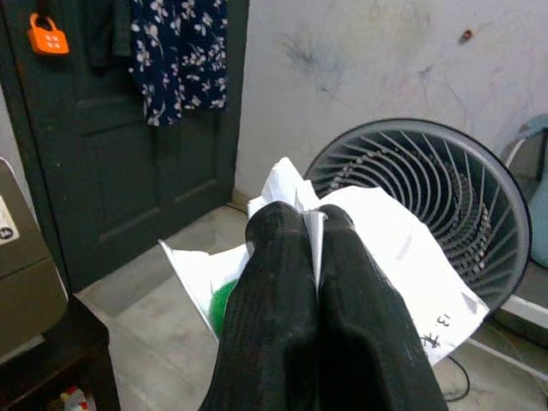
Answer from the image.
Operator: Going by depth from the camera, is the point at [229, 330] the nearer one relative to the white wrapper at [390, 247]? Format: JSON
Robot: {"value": true}
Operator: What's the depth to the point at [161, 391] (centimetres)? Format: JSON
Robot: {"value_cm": 85.6}
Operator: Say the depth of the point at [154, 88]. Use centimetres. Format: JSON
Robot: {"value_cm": 89.3}
